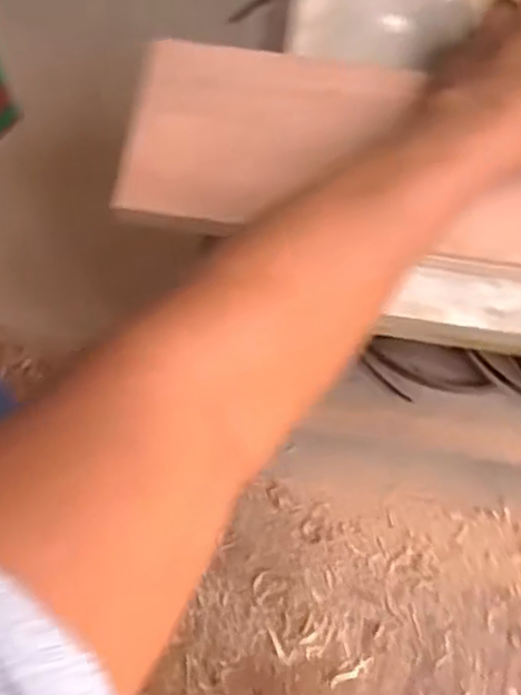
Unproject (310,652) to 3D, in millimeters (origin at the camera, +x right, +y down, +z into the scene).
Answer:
(50, 317, 821)

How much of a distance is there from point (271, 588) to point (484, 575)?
0.233 m

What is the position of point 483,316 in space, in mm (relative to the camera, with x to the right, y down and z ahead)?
(128, -19, 440)

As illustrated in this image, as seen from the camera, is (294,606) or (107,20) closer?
(294,606)

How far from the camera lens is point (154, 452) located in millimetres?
228

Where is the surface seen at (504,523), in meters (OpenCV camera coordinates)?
(0.269, 0.193, 0.871)

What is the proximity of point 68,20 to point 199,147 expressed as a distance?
2.366ft

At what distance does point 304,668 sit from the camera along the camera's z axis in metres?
0.815

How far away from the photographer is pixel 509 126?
39.4cm

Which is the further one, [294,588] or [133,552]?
[294,588]

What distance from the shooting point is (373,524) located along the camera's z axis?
2.858 ft

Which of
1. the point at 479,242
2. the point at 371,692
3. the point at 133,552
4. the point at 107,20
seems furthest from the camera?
the point at 107,20

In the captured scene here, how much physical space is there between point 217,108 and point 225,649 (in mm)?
584

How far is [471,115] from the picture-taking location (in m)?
0.395

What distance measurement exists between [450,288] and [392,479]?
1.583 feet

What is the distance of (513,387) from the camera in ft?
2.172

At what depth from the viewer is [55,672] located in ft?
0.545

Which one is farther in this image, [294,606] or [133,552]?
[294,606]

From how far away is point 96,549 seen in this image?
0.203 metres

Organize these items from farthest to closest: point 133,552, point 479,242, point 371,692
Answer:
point 371,692 > point 479,242 > point 133,552

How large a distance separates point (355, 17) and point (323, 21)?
2.3 cm

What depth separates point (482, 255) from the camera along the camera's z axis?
0.427 meters

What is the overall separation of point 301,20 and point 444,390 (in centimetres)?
33.8
